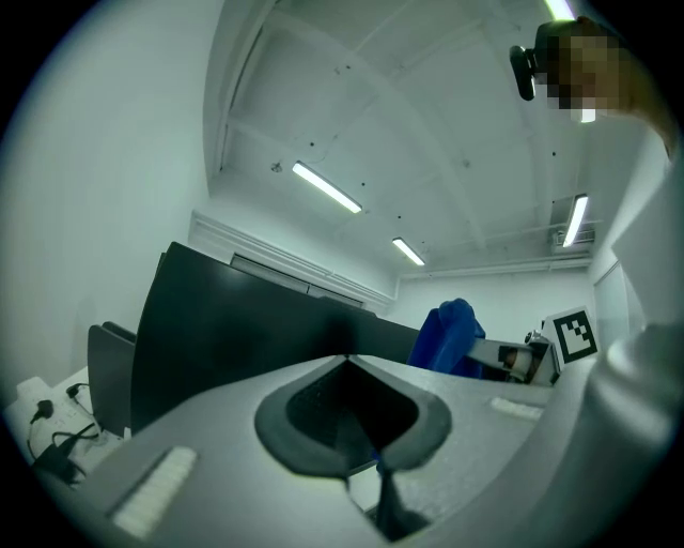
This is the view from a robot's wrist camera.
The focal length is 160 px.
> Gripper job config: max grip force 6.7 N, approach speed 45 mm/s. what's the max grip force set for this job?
The max grip force is set to 6.7 N.
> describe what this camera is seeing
A fisheye view from a gripper looking up past its grey body at a white ceiling with strip lights, with dark panels that look like monitors, a blue object and a black-and-white marker tag further back.
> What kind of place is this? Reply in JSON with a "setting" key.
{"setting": "indoor room with white walls and a white ceiling with strip lights"}
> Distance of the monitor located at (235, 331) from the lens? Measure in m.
approx. 0.160 meters
